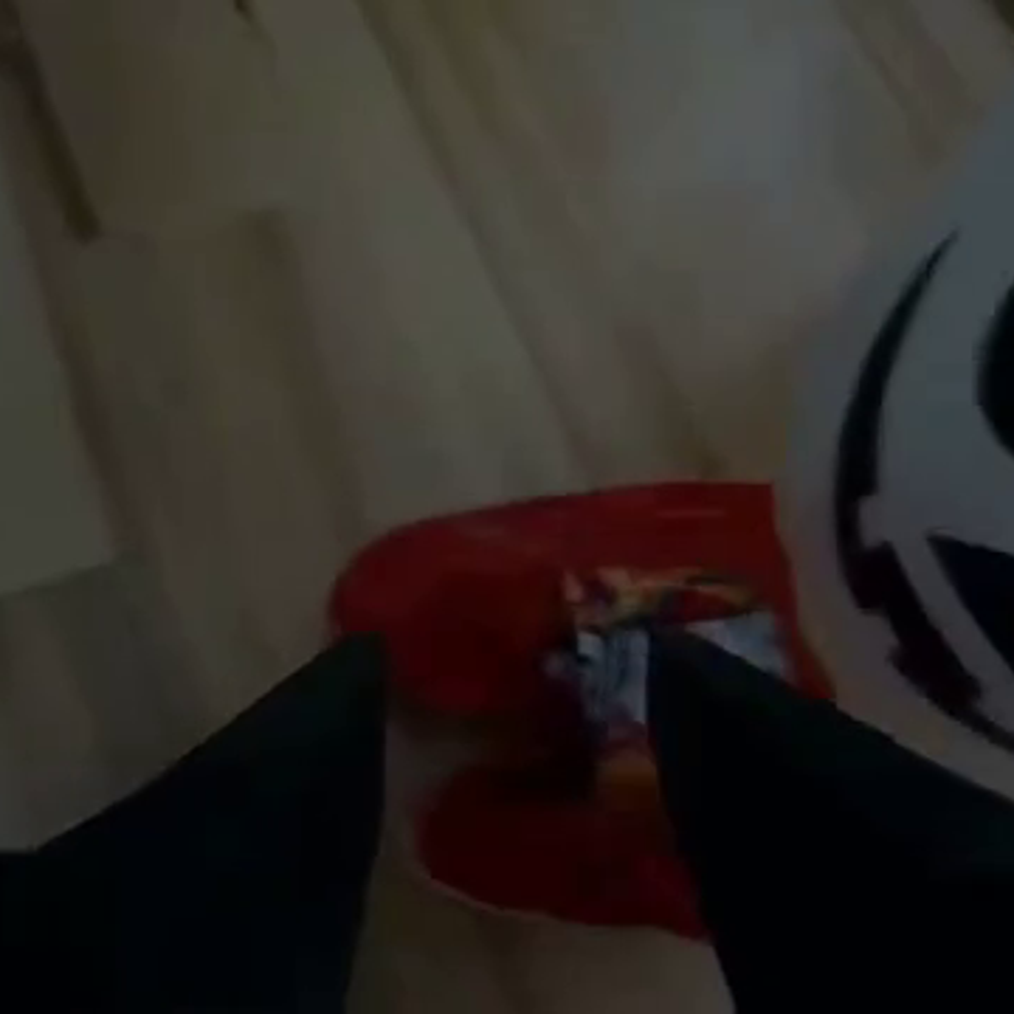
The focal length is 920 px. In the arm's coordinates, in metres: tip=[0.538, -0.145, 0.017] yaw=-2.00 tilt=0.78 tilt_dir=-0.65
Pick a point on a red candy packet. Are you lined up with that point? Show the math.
Red candy packet: at (587, 691)
Where the gripper would land if lowered vertically: (510, 681)
Offset right in the picture ≈ 0.009 m
Offset up in the picture ≈ -0.001 m
Picture right, in the arm's axes = (cos(yaw), sin(yaw)) = (cos(-2.00), sin(-2.00)) = (-0.416, -0.909)
Picture up, in the arm's axes = (-sin(yaw), cos(yaw)) = (0.909, -0.416)
Move = offset right × picture right + offset up × picture up = 0.009 × (-0.416, -0.909) + (-0.001) × (0.909, -0.416) = (-0.005, -0.008) m
Target = tip + move = (0.538, -0.145) + (-0.005, -0.008) = (0.533, -0.153) m
Distance to move = √((-0.005)² + (-0.008)²) = 0.009 m
Lined up (within 0.02 m)? 0.009 < 0.02, so yes
